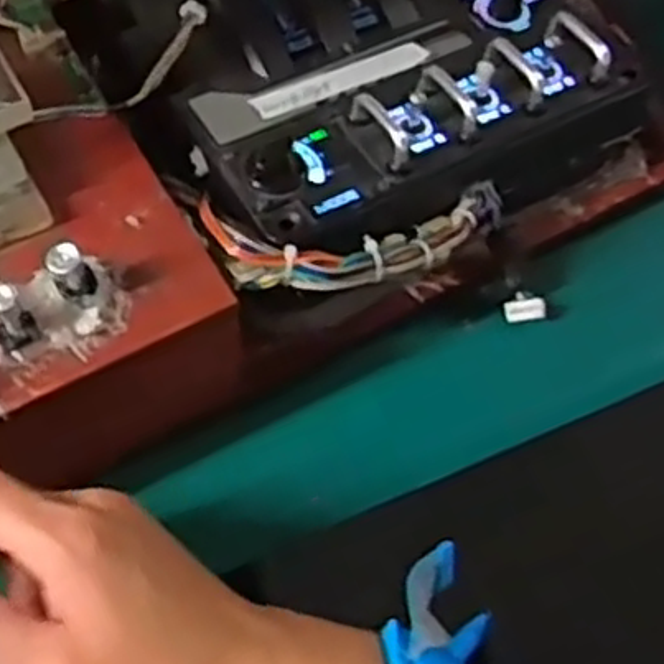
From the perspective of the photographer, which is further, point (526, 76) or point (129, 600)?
point (526, 76)

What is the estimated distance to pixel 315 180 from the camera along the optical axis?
0.376 metres

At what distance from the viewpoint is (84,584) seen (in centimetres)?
27.6

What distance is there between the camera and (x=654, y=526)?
139.3 centimetres

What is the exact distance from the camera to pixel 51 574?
276mm

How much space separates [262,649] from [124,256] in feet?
0.468

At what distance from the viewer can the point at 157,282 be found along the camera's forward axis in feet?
1.123

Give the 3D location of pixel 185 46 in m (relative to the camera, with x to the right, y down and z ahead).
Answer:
(-0.062, -0.120, 0.408)

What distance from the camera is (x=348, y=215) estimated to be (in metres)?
0.368

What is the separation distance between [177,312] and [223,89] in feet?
0.373

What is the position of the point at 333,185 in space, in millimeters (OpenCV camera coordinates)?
(0, -56, 376)

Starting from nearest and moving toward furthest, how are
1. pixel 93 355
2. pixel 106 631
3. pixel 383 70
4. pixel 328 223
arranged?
1. pixel 106 631
2. pixel 93 355
3. pixel 328 223
4. pixel 383 70

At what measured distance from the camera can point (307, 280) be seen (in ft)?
1.189

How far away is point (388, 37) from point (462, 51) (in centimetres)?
3.2

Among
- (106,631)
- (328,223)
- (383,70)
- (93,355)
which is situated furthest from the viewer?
(383,70)

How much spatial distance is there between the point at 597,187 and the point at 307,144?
0.473 feet

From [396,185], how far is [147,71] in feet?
0.386

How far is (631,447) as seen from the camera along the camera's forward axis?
1.383m

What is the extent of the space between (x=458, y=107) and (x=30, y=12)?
7.18 inches

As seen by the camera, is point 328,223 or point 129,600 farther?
point 328,223

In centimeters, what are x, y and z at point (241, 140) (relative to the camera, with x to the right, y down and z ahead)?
(-3.5, -7.4, 37.8)

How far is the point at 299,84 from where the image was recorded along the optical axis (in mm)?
405

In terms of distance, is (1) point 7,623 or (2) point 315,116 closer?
(1) point 7,623
